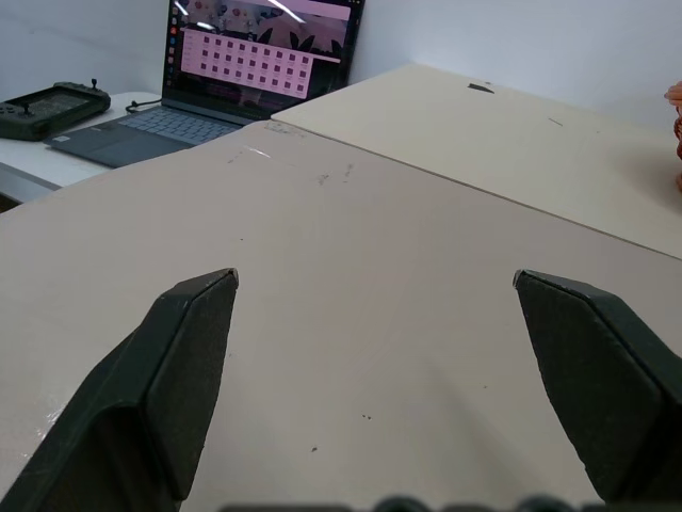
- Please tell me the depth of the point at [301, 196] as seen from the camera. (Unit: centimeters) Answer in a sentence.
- Measured from the camera, the point at [301, 196] is 23.9 cm away.
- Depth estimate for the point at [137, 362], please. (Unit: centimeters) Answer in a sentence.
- Seen from the camera, the point at [137, 362] lies at a depth of 6.3 cm.
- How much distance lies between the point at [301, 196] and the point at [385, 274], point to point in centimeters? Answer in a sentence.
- The Euclidean distance from the point at [301, 196] to the point at [385, 274] measures 7.8 cm.
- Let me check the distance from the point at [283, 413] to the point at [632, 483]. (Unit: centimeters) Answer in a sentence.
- From the point at [283, 413] to the point at [632, 483] it is 8.5 cm.
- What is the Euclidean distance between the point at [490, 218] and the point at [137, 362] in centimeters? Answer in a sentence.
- The point at [490, 218] and the point at [137, 362] are 23.4 cm apart.
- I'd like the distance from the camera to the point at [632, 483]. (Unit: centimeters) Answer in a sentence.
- In this image, the depth of the point at [632, 483] is roughly 6.5 cm.
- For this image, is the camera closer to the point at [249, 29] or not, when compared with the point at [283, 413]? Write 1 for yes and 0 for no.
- 0
